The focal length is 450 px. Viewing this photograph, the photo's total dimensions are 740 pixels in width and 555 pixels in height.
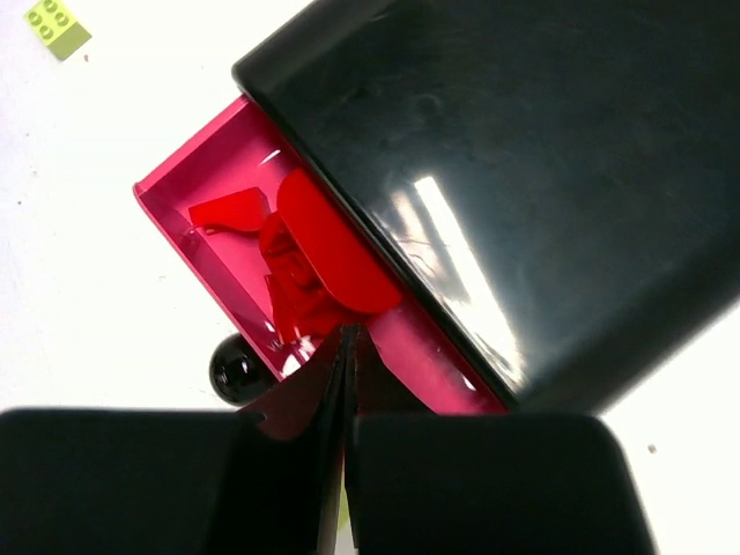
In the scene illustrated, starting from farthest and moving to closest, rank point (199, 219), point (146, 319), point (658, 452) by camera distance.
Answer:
point (146, 319) > point (658, 452) > point (199, 219)

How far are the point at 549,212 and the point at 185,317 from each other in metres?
0.284

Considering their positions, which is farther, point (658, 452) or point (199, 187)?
point (658, 452)

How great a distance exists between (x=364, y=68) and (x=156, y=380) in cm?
28.5

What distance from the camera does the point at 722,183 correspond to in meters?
0.143

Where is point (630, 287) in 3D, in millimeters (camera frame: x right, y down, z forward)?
(83, 1, 144)

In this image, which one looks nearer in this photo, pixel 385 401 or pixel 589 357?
pixel 385 401

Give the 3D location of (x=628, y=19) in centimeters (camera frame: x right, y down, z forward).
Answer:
(8.7, -8.9, 15.1)

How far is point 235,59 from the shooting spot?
36.2 cm

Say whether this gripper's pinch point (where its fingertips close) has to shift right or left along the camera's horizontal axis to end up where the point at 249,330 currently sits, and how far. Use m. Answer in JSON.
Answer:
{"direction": "left", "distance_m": 0.039}

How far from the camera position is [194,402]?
337 millimetres

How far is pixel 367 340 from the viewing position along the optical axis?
0.129m

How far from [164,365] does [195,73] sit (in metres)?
0.234

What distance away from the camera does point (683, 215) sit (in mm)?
144

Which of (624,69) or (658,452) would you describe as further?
(658,452)

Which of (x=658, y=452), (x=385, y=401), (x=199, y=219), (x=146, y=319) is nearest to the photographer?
(x=385, y=401)

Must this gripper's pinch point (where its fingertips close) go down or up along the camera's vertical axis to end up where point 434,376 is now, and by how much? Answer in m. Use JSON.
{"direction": "down", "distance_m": 0.023}

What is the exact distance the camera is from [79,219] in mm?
360

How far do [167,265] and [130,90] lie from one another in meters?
0.150

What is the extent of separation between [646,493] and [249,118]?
1.118 ft

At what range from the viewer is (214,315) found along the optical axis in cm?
34.2

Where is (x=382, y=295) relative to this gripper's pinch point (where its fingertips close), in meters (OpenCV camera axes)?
(0.011, -0.013, 0.014)

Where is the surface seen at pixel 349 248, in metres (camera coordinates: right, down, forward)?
(-0.007, -0.013, 0.165)

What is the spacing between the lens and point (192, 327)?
343 millimetres

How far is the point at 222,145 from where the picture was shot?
191 mm

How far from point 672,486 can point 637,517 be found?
35.4 cm

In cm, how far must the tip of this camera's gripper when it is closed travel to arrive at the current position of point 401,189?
5.1
